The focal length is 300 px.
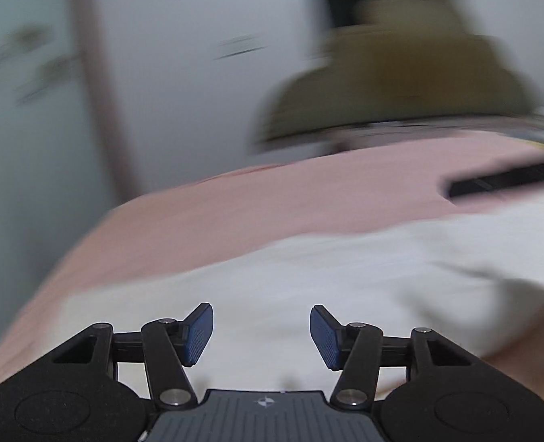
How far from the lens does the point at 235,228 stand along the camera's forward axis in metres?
0.467

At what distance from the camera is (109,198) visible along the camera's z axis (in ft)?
4.344

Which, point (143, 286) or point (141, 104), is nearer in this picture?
point (143, 286)

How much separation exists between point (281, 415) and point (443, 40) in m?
1.916

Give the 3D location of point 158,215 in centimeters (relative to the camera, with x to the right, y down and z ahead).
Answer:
(-23.0, -1.4, 58.0)

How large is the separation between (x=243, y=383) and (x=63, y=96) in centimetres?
132.6

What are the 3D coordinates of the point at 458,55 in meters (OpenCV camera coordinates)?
(1.100, -0.993, 1.315)

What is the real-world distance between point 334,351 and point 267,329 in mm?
161

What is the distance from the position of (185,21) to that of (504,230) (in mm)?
1542

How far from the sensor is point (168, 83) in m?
1.320

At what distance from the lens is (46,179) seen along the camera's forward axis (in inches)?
32.01

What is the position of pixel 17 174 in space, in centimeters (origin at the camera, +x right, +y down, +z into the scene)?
(-76.2, -15.6, 65.6)

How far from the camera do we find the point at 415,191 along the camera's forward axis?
0.422 metres

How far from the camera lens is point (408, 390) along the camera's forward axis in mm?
59

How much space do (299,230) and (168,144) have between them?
48.20 inches

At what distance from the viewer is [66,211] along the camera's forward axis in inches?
36.32

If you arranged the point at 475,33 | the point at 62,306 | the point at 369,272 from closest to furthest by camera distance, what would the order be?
the point at 369,272
the point at 62,306
the point at 475,33

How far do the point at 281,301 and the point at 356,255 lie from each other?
0.093m

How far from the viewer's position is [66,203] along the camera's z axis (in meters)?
0.935

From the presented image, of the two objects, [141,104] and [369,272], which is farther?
[141,104]

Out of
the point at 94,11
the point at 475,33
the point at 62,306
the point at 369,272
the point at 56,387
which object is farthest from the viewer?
the point at 475,33

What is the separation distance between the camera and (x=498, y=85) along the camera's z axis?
1.368 metres

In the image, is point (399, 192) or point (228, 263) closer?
point (228, 263)
